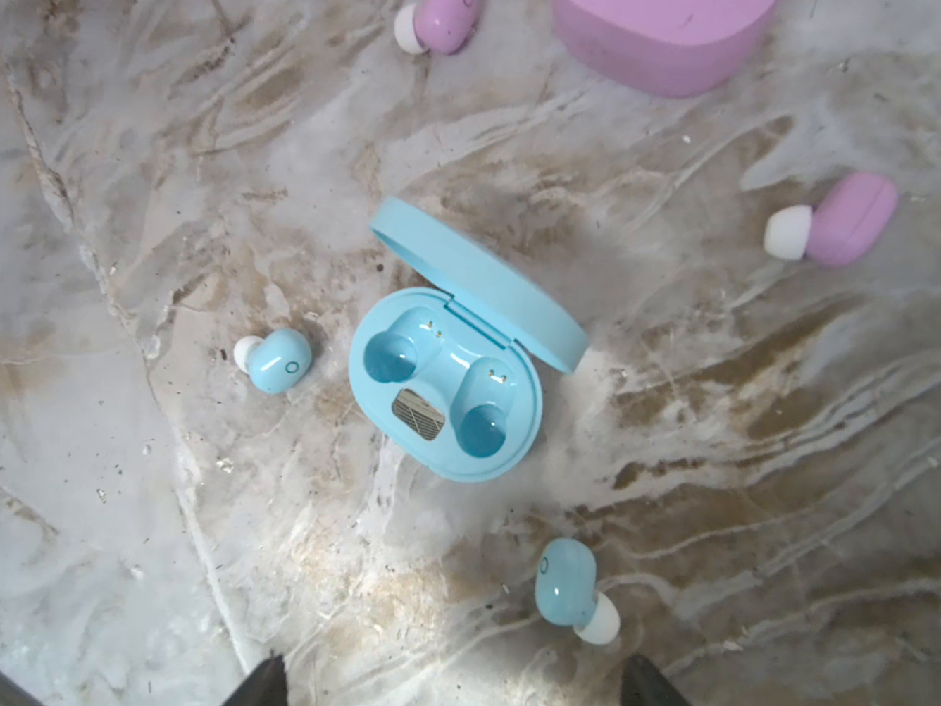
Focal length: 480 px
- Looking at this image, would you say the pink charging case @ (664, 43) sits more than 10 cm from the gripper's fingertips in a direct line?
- Yes
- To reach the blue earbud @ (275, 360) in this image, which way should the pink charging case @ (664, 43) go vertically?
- Down
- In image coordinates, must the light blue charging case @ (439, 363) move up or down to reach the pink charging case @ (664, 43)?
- Up
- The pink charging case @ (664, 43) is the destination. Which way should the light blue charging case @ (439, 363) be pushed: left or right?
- Right
